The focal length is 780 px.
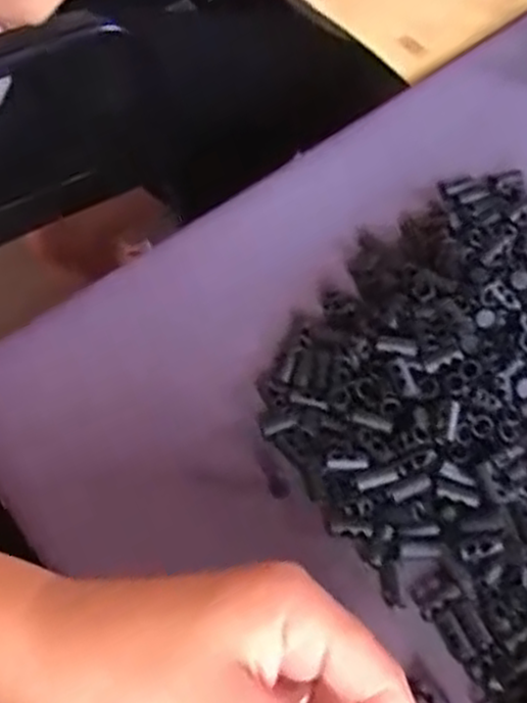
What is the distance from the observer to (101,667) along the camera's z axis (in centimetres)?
23.9

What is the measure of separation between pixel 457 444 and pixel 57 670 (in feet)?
0.616

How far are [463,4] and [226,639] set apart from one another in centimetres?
46.6

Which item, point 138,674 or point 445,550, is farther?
point 445,550

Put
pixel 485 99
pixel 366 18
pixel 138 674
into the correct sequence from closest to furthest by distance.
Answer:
pixel 138 674 < pixel 485 99 < pixel 366 18

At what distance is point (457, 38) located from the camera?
1.725 feet

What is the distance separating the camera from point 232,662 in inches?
9.50

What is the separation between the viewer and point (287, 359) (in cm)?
37.8

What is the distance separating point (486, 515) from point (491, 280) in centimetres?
11.7

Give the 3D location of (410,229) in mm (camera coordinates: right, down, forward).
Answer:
(78, -65, 415)

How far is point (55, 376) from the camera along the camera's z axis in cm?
38.0

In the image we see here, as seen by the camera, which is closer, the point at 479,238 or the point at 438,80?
the point at 479,238

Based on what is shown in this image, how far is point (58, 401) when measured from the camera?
1.236 feet

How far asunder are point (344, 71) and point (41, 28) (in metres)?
0.304

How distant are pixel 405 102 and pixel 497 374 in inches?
7.81

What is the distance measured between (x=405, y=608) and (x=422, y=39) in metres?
0.381

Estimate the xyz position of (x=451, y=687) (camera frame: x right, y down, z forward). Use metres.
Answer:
(0.074, 0.131, 0.308)

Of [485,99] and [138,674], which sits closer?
[138,674]

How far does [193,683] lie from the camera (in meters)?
0.237

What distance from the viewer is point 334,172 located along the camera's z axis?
0.440 metres

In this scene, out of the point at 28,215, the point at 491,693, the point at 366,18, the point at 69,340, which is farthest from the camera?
the point at 28,215

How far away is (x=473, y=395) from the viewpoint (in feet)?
1.150

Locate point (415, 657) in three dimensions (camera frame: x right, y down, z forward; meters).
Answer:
(0.060, 0.122, 0.314)
